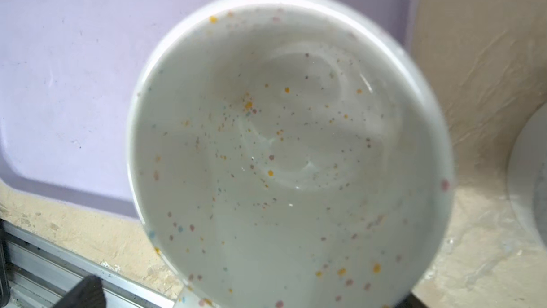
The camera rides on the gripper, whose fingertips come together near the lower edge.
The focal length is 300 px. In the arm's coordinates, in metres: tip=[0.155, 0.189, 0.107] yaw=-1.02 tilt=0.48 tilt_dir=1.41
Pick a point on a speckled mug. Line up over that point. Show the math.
Speckled mug: pixel (338, 115)
Spot straight below the gripper: (238, 291)
Gap right in the image ≈ 0.024 m
Gap up in the image ≈ 0.043 m
Image right, in the arm's axes = (cos(yaw), sin(yaw)) = (cos(-1.02), sin(-1.02)) = (0.523, -0.852)
Image up, in the arm's axes = (-sin(yaw), cos(yaw)) = (0.852, 0.523)
Move = gap right × image right + gap up × image up = 0.024 × (0.523, -0.852) + 0.043 × (0.852, 0.523) = (0.049, 0.002) m
New position = tip + move = (0.155, 0.189) + (0.049, 0.002) = (0.204, 0.191) m
Length of the move = √(0.049² + 0.002²) = 0.049 m
Lined up before moving (within 0.02 m)? 0.049 ≥ 0.02, so no
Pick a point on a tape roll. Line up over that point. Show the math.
Tape roll: pixel (536, 198)
Spot straight below the gripper: (238, 291)
Gap right in the image ≈ 0.102 m
Gap up in the image ≈ 0.017 m
Image right, in the arm's axes = (cos(yaw), sin(yaw)) = (cos(-1.02), sin(-1.02)) = (0.523, -0.852)
Image up, in the arm's axes = (-sin(yaw), cos(yaw)) = (0.852, 0.523)
Move = gap right × image right + gap up × image up = 0.102 × (0.523, -0.852) + 0.017 × (0.852, 0.523) = (0.068, -0.078) m
New position = tip + move = (0.155, 0.189) + (0.068, -0.078) = (0.223, 0.111) m
Length of the move = √(0.068² + (-0.078)²) = 0.103 m
Lined up before moving (within 0.02 m)? 0.103 ≥ 0.02, so no
